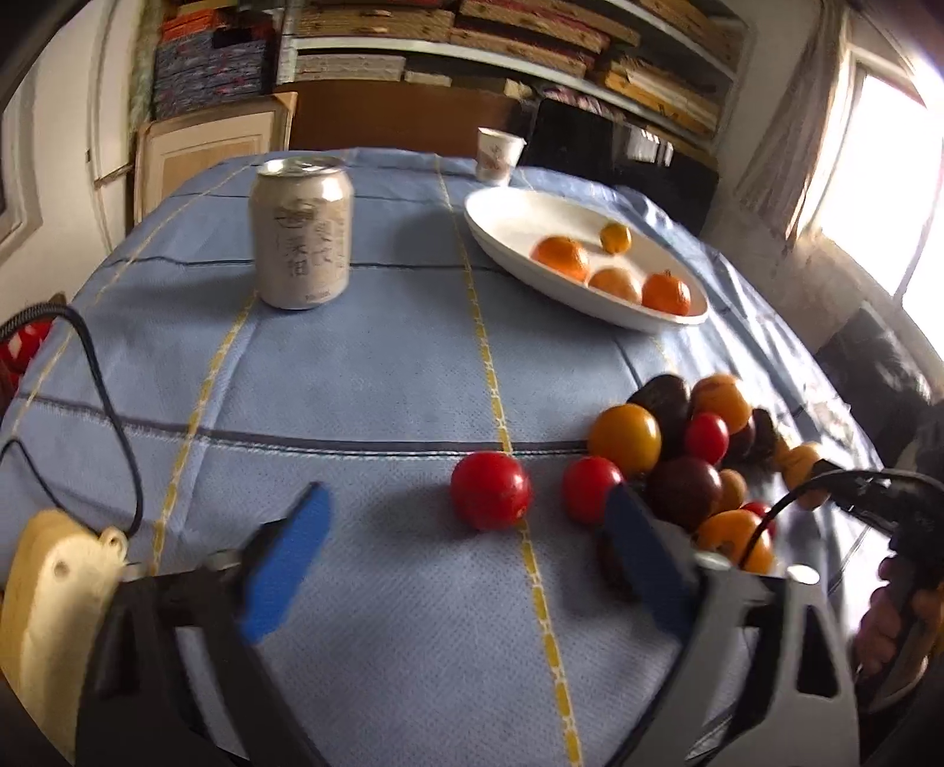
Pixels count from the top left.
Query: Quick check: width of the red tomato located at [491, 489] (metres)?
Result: Around 0.031 m.
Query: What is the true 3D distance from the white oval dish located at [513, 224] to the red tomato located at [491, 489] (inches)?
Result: Around 12.3 in.
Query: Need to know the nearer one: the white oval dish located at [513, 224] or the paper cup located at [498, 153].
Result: The white oval dish.
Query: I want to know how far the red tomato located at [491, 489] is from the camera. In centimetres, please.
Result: Around 12.7 cm.
